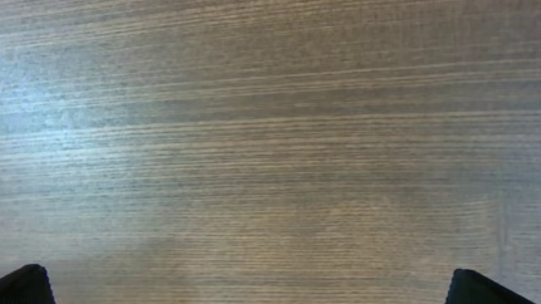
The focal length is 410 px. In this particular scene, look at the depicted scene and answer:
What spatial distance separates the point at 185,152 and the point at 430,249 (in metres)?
0.151

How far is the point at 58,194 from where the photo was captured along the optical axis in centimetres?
25.4

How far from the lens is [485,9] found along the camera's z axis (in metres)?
0.222

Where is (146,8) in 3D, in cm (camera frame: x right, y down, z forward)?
(-7.5, -8.7, 23.9)

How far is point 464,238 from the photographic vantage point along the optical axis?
0.233 m

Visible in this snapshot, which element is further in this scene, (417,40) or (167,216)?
(167,216)

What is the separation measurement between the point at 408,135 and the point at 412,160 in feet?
0.047

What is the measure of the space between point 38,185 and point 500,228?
10.91 inches

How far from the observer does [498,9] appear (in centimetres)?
22.1

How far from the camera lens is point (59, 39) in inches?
9.68

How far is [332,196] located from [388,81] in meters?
0.072

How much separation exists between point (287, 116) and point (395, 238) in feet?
0.304

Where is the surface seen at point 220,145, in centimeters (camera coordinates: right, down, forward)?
(-3.0, -0.4, 24.2)

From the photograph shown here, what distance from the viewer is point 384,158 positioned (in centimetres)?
23.4

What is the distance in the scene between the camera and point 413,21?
0.226m

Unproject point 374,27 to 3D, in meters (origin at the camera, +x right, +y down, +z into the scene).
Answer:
(0.058, -0.070, 0.228)

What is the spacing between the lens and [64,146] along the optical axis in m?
0.251

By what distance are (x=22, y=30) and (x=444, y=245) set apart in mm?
286

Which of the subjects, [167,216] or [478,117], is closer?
[478,117]

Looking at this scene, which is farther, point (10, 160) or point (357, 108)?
point (10, 160)

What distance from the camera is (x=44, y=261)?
25.9 cm
